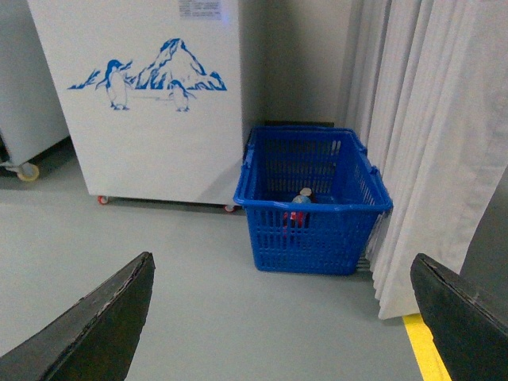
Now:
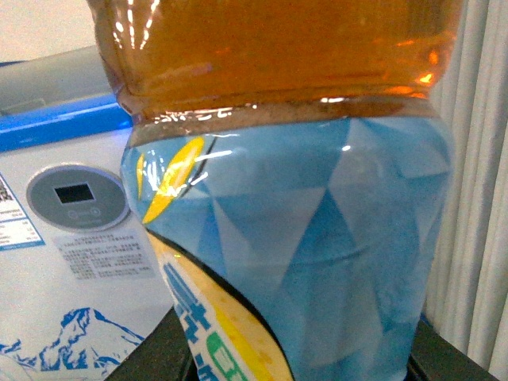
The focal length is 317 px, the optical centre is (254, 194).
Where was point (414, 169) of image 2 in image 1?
out of view
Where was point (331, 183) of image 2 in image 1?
out of view
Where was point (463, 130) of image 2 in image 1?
out of view
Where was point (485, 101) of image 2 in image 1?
out of view
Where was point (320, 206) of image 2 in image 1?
out of view
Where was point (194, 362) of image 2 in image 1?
out of view
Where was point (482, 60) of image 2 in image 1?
out of view
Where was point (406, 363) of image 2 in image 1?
out of view
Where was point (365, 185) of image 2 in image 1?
out of view
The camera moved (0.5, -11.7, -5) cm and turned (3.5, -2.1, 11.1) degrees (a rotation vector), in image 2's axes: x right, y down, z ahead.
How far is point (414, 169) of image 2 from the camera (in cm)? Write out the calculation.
In image 1: out of view, so can't triangulate
Depth ≈ 6.4 cm
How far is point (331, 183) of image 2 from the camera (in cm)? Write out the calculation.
In image 1: out of view, so can't triangulate
Depth ≈ 5.7 cm
